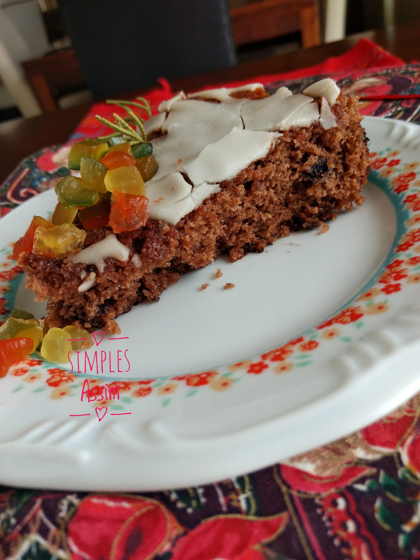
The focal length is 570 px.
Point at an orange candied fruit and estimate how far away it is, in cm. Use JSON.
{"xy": [29, 237], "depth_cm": 15.8}
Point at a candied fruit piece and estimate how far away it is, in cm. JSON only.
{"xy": [58, 240], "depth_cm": 15.3}
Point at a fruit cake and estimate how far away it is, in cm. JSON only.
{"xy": [190, 193], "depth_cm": 16.1}
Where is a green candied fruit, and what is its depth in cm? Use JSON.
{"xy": [75, 192], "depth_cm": 15.8}
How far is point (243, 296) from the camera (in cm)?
16.2
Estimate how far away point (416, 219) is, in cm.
16.0
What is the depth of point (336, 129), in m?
0.169
